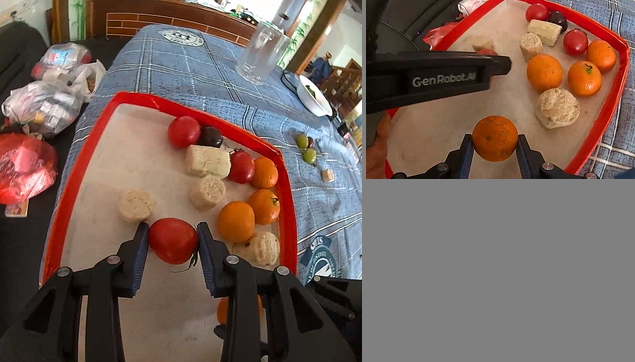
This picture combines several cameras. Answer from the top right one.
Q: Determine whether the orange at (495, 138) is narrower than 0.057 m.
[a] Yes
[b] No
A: a
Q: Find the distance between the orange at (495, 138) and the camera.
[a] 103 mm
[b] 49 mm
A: a
